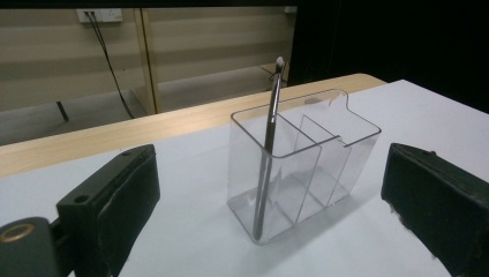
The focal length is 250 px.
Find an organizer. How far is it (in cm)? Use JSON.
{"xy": [324, 141], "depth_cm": 17.5}
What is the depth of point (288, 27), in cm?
170.4
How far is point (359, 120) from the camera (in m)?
0.237
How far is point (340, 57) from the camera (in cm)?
137.1
